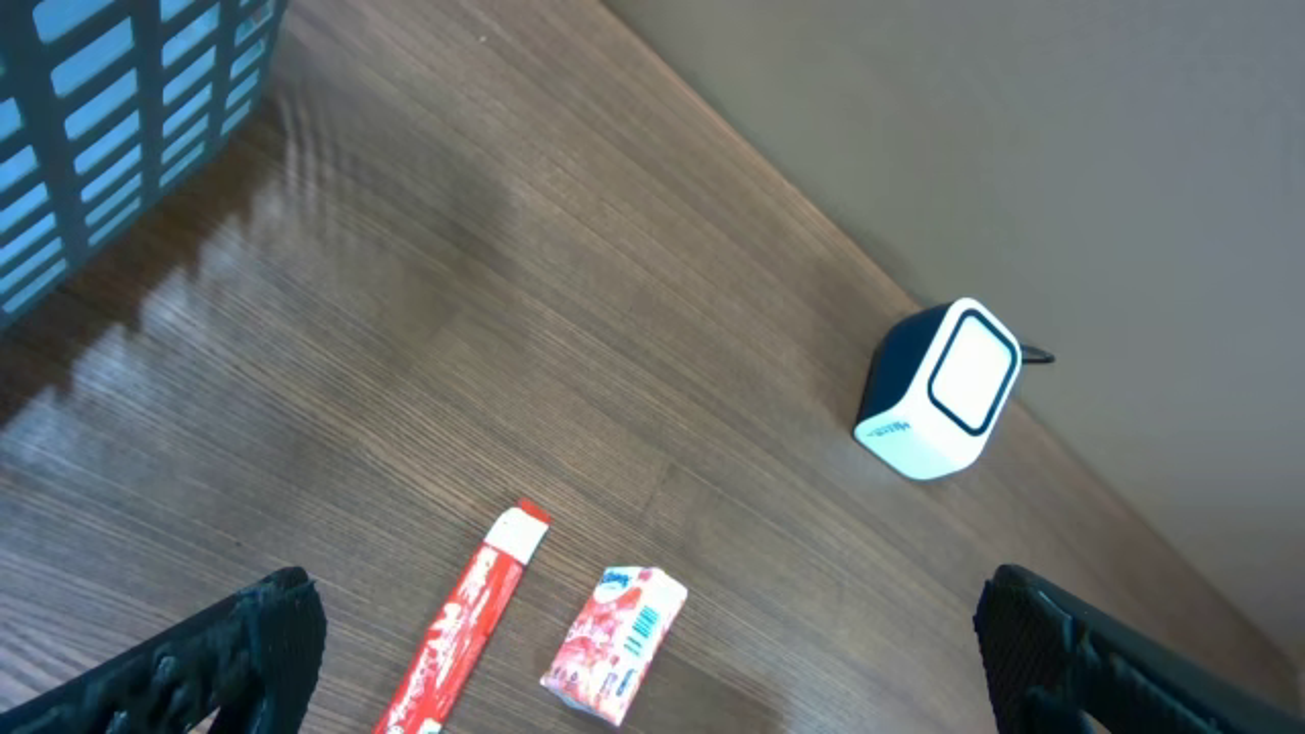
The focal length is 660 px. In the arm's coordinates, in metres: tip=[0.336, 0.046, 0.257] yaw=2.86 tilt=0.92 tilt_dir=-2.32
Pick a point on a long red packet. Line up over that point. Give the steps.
Long red packet: pixel (459, 631)
Where the gripper would land: (359, 593)
Error right in the picture ≈ 0.049 m
Error up in the picture ≈ -0.017 m
Picture right, in the arm's axes = (cos(yaw), sin(yaw)) = (cos(2.86), sin(2.86)) = (-0.961, 0.278)
Picture up, in the arm's axes = (-sin(yaw), cos(yaw)) = (-0.278, -0.961)
Move = error right × picture right + error up × picture up = 0.049 × (-0.961, 0.278) + (-0.017) × (-0.278, -0.961) = (-0.042, 0.030) m
Goal = tip + move = (0.336, 0.046) + (-0.042, 0.030) = (0.294, 0.076) m
Length of the move = √((-0.042)² + 0.030²) = 0.052 m
Lined up to begin with (within 0.02 m)? 0.052 ≥ 0.02, so no
